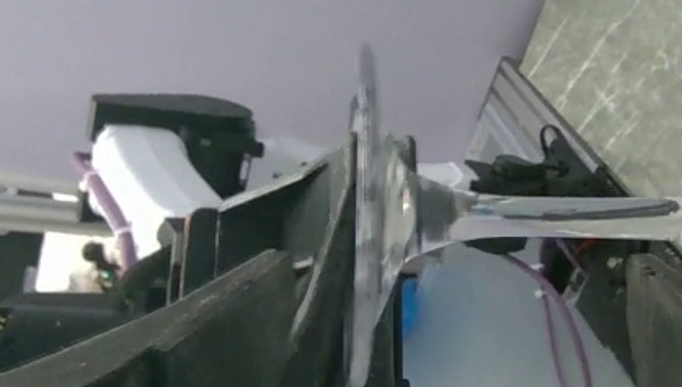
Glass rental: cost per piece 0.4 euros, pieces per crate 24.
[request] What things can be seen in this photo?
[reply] Clear stemmed object, black gripper parts, purple cables, grey marbled surface
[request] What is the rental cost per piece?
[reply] The rental cost is 0.4 euros per piece.
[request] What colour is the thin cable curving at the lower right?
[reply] Purple
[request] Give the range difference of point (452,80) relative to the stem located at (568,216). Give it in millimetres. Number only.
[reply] 491
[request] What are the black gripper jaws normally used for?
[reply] Grasping and holding objects
